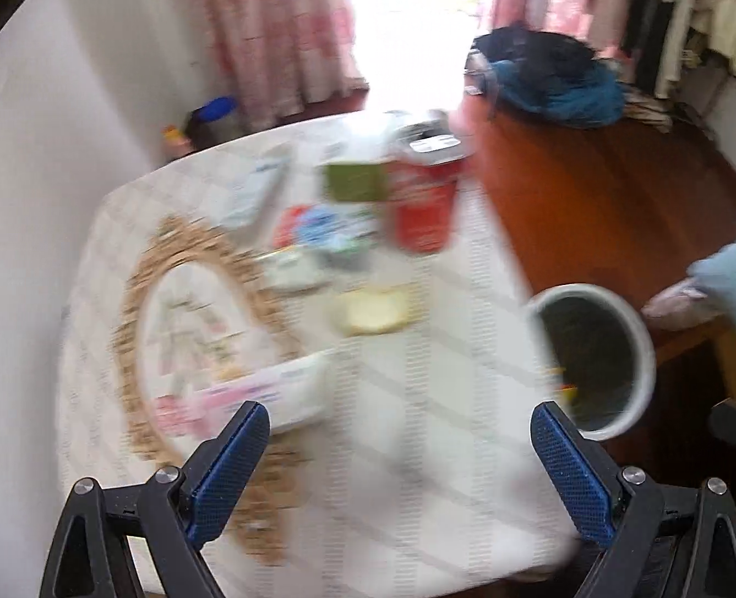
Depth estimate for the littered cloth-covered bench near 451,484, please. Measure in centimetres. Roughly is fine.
23 cm
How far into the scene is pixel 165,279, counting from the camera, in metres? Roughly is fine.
0.34 m
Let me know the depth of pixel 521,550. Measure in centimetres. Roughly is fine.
20 cm
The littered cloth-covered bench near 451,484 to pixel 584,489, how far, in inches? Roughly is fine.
8 in
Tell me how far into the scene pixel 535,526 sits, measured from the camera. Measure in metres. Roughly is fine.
0.20 m
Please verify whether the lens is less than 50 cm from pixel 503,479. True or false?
true
